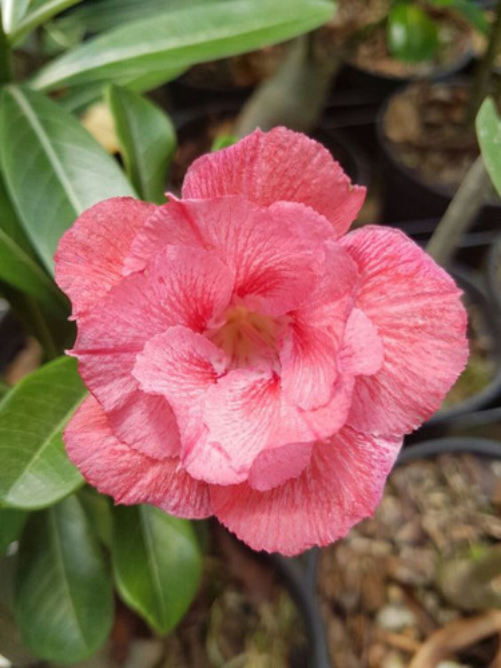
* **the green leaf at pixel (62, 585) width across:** 26 millimeters
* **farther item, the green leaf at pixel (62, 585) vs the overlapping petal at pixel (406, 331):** The green leaf
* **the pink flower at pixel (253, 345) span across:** 76 millimeters
